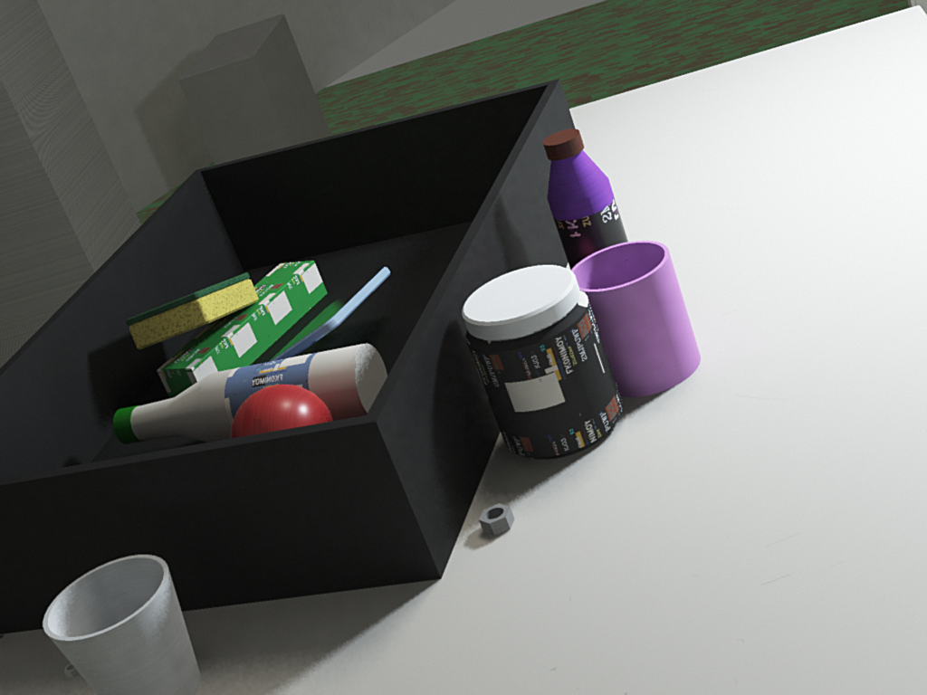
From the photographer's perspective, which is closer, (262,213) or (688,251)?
(688,251)

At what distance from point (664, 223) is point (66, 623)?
0.65 metres

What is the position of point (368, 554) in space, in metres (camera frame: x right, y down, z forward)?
(-0.060, 0.132, 0.947)

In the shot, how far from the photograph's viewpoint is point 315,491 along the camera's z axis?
932mm

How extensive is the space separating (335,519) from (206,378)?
0.29m

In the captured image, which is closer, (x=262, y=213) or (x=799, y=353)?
(x=799, y=353)

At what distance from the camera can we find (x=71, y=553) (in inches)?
39.77

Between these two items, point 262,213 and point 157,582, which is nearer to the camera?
point 157,582

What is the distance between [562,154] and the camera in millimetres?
1147

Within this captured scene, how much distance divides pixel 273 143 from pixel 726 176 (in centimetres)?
313.8

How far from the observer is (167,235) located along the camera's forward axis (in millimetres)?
1450

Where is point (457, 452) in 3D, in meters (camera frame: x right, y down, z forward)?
(-0.004, 0.071, 1.004)

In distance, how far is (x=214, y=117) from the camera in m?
4.36

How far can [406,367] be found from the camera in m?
0.95

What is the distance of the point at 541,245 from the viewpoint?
125.6 cm

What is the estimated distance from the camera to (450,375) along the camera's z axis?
101.6 centimetres

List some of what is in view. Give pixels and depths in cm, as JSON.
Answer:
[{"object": "box", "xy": [246, 327], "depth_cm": 134.2}, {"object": "jar", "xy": [541, 362], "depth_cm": 98.7}]

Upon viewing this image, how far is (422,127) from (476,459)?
50.5 cm
